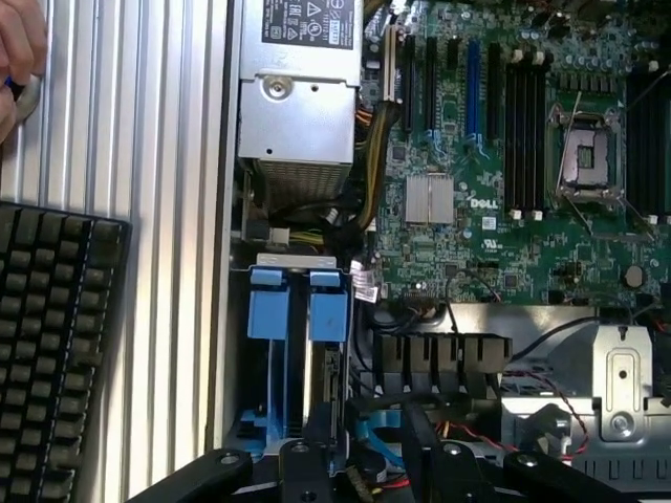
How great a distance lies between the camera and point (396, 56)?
1.227 feet

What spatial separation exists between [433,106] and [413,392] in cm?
24.8

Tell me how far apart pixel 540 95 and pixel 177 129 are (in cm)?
34.1

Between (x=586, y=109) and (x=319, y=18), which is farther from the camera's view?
(x=586, y=109)

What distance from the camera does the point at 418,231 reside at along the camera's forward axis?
0.37 meters

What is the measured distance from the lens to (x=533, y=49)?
38.8 centimetres

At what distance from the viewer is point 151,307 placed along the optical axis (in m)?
0.38

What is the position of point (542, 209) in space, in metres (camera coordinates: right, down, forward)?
(0.188, -0.043, 0.371)

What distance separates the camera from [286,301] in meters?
0.23

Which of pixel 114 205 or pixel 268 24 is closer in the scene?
pixel 268 24

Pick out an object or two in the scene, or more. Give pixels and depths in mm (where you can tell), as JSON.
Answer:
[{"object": "black keyboard", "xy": [51, 356], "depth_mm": 335}, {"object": "blue disk wire", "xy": [362, 429]}]

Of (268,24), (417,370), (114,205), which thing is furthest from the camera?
(114,205)

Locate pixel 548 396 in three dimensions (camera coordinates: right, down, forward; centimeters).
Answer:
(15.7, 10.3, 30.0)

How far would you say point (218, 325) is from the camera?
0.21m

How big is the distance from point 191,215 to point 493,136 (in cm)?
28.7

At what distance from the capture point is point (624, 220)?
1.283 feet

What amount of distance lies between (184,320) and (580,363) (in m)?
0.33

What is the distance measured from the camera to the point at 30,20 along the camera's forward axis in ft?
1.08
